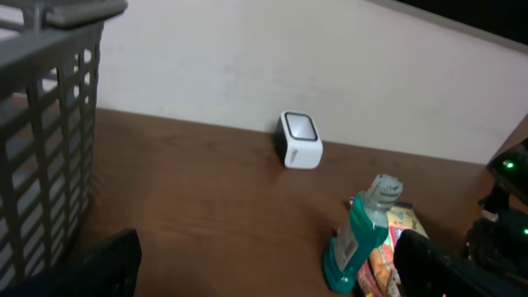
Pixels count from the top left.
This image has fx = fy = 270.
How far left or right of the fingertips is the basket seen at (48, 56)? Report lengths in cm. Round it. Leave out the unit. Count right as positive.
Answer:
-13
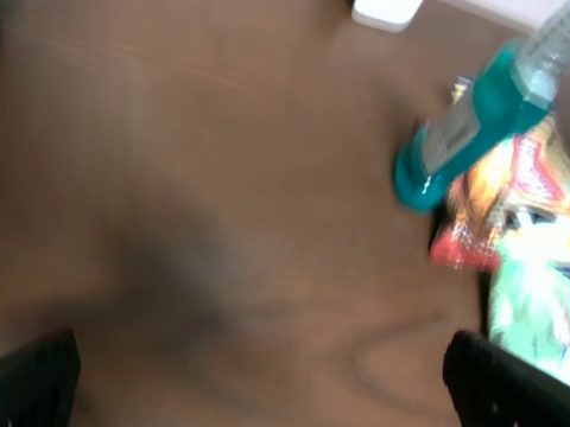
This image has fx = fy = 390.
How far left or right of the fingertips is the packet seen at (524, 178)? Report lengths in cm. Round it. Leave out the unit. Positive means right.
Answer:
+26
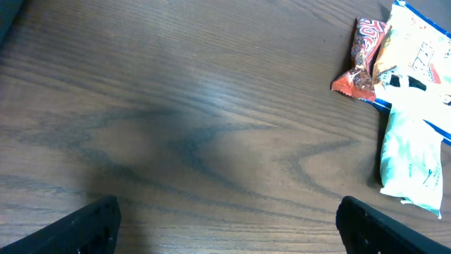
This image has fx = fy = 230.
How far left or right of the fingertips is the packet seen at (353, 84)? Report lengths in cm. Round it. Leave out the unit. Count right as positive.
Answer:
+16
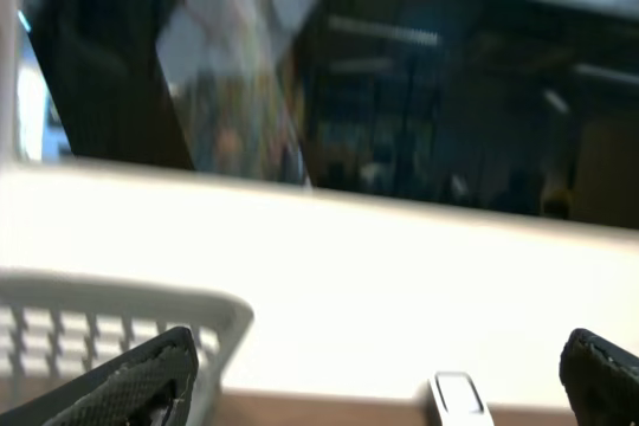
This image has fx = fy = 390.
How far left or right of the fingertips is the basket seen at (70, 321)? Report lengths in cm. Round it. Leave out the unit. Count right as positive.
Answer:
-31
